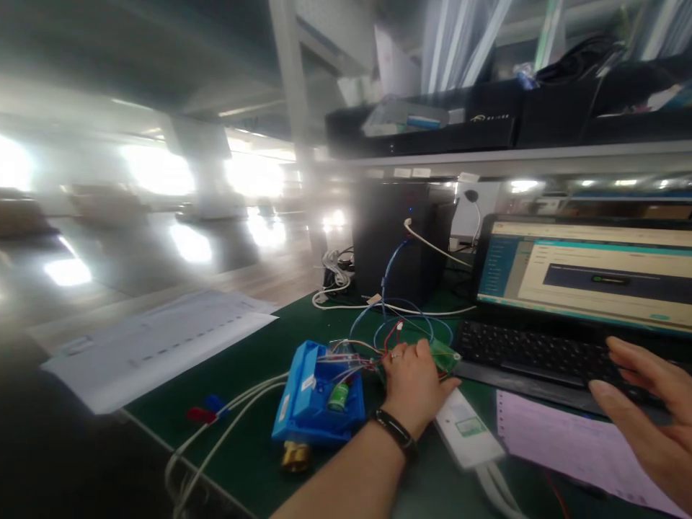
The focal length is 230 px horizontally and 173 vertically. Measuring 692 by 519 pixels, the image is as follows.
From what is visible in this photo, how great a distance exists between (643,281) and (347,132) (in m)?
0.634

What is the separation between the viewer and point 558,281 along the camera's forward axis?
36.7 cm

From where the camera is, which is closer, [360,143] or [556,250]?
[556,250]

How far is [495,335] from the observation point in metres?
0.411

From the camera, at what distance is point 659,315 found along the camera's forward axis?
0.301 metres

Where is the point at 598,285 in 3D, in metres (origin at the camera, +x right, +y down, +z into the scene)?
(0.455, 0.063, 0.337)

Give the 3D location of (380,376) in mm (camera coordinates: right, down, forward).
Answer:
(54, 234, 336)

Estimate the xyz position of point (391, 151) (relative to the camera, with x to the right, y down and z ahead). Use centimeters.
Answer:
(8.7, -26.6, 41.6)

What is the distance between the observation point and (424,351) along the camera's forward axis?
32.1 centimetres

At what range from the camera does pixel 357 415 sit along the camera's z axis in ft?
0.930

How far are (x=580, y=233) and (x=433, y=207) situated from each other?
0.268 meters

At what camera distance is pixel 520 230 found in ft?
1.241

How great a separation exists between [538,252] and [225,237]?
9078 mm

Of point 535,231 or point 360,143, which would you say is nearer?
point 535,231

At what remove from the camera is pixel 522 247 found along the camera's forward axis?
385 millimetres

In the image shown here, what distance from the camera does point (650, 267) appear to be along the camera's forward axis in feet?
0.946

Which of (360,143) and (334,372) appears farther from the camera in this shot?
(360,143)

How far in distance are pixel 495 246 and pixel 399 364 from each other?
0.340 meters

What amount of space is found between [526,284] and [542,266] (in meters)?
0.056

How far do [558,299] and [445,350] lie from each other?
265mm

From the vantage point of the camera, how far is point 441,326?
47.8cm
